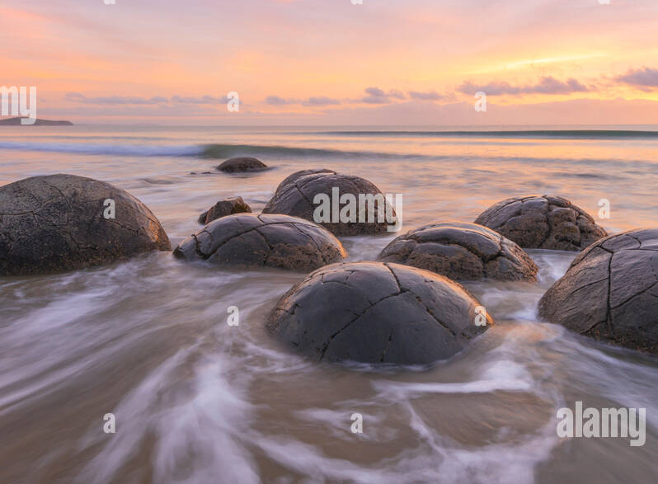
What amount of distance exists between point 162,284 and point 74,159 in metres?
23.6

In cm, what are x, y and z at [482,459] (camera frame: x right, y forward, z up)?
(76, 248, -107)

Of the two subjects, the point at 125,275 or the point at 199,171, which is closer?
the point at 125,275

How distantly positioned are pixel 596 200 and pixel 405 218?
233 inches

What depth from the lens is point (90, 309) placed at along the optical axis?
4.73 m

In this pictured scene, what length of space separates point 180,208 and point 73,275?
230 inches

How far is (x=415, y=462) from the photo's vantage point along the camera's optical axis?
2.46 metres

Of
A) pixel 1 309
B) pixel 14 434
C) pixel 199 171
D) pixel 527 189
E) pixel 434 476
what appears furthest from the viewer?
pixel 199 171

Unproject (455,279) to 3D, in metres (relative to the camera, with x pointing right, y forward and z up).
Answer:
(1.26, 5.01, -0.37)

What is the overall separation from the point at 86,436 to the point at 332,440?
132 cm

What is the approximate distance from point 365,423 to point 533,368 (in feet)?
4.30

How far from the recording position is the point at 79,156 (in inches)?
1099

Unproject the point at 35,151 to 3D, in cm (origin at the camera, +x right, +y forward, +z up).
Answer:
(-1751, 3192, 541)

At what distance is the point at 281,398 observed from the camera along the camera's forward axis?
119 inches

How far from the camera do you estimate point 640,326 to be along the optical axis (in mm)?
3319

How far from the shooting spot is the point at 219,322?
4.34m

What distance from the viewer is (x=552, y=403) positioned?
2983 millimetres

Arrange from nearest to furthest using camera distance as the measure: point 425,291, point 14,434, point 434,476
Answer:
point 434,476 → point 14,434 → point 425,291

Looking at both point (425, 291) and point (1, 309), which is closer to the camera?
point (425, 291)

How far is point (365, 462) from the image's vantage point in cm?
249

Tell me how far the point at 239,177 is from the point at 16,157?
16005mm

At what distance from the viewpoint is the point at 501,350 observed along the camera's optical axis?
3.57 metres
